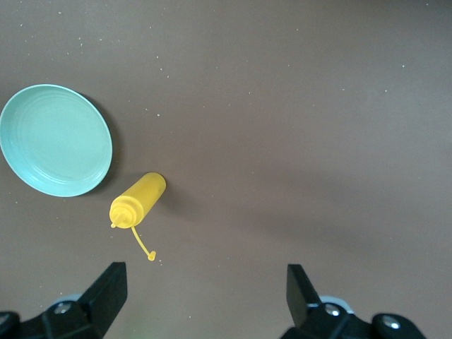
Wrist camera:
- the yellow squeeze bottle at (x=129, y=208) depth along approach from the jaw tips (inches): 8.2
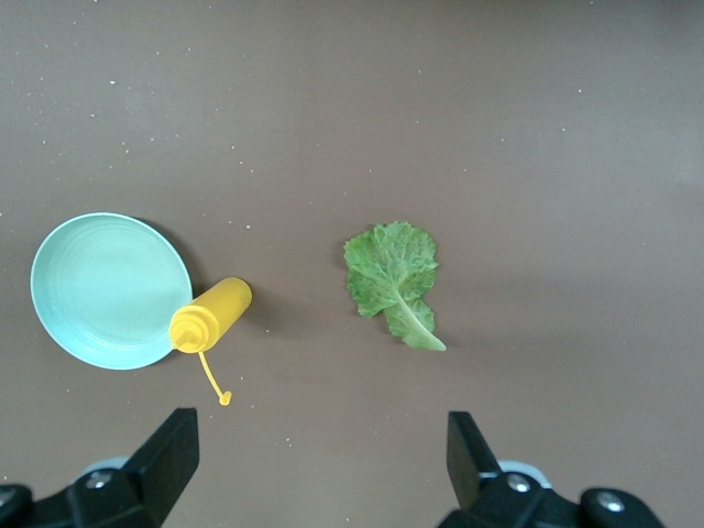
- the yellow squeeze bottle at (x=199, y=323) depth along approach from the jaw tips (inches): 9.0
